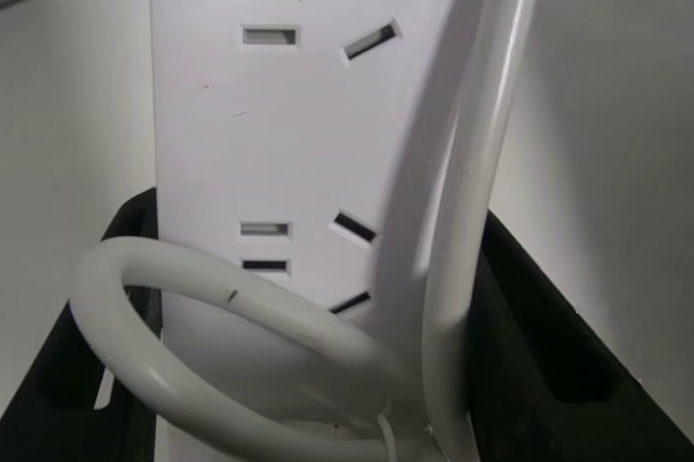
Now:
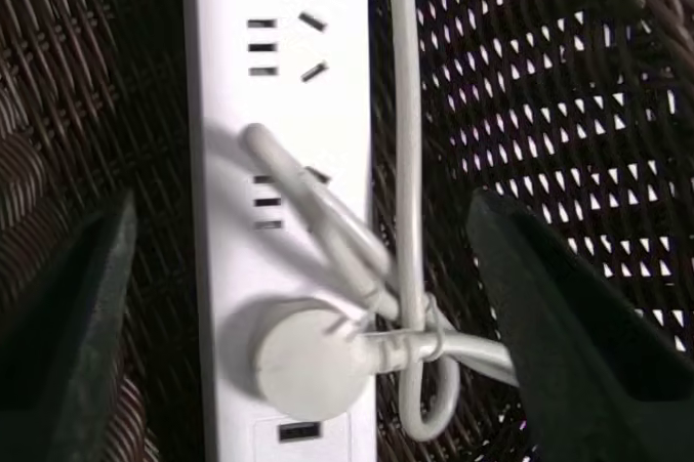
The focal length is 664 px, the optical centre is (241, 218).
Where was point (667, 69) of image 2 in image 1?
out of view
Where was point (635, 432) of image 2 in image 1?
on the gripper
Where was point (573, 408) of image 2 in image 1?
on the gripper
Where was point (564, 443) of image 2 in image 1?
on the gripper
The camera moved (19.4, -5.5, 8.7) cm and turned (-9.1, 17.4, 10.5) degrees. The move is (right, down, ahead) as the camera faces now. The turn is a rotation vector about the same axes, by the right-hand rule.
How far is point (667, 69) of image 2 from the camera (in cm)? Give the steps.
In image 1: out of view, so can't triangulate
Estimated depth ≈ 17.1 cm
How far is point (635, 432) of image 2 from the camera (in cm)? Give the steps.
In image 1: it moves with the camera, so can't triangulate
Estimated depth ≈ 7.5 cm
